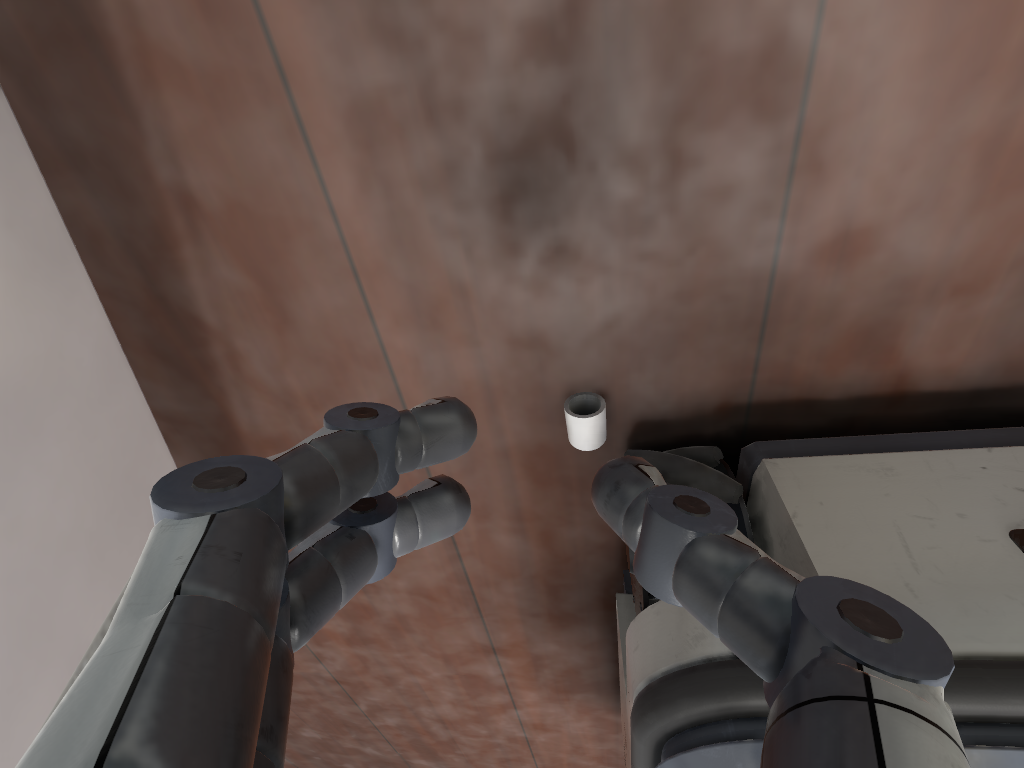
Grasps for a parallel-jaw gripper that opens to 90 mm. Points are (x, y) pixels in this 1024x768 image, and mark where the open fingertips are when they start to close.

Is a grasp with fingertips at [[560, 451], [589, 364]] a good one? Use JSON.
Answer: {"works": true}

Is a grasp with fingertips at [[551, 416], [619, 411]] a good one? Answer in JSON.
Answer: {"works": true}

